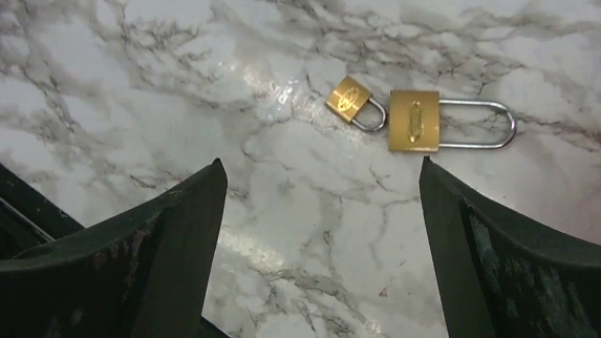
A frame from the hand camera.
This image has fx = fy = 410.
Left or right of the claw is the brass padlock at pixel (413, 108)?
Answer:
right
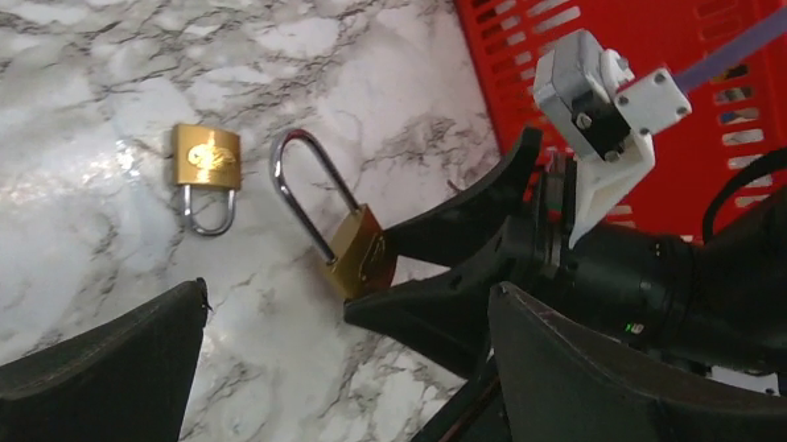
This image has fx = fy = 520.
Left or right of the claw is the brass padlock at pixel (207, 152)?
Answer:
left
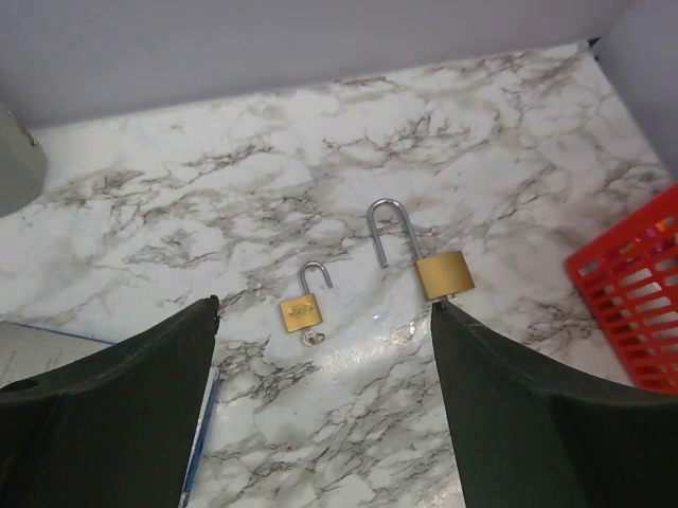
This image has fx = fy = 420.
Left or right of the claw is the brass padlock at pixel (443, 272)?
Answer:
right
